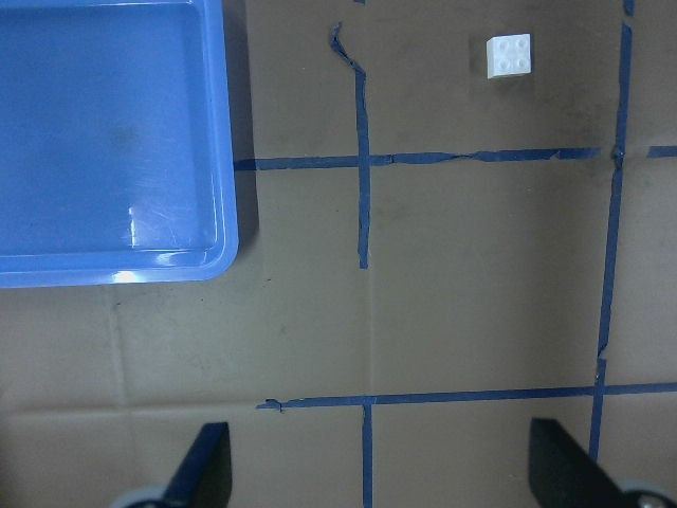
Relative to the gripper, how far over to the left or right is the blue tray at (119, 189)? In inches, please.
Around 8.6 in to the left.
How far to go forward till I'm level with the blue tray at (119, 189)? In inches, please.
The blue tray at (119, 189): 12.0 in.
